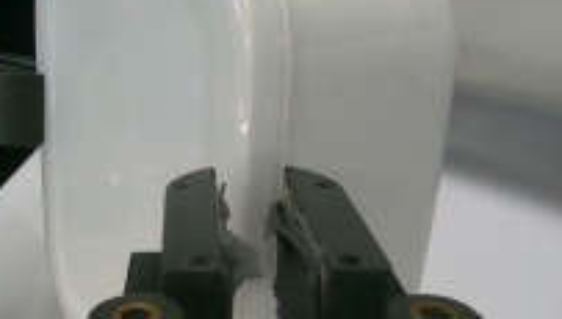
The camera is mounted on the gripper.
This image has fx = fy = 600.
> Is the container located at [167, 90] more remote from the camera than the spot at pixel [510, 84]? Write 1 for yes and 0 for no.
0
